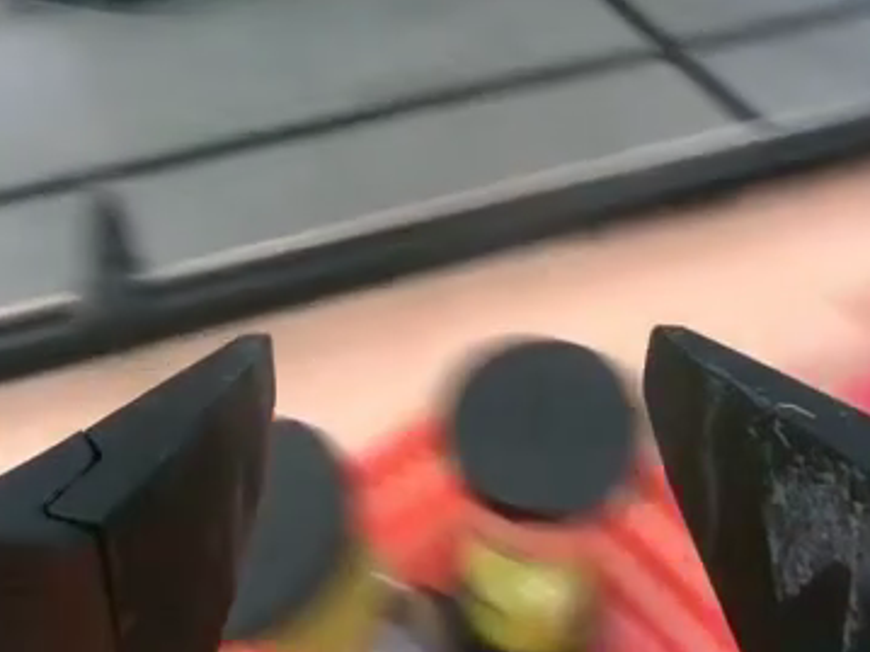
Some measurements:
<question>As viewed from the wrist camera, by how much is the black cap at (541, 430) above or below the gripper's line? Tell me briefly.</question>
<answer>43 millimeters down in the tool frame.</answer>
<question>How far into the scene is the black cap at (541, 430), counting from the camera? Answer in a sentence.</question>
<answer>The camera is 169 millimeters from the black cap at (541, 430).</answer>
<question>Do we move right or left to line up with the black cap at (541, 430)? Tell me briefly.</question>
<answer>Right for the black cap at (541, 430).</answer>
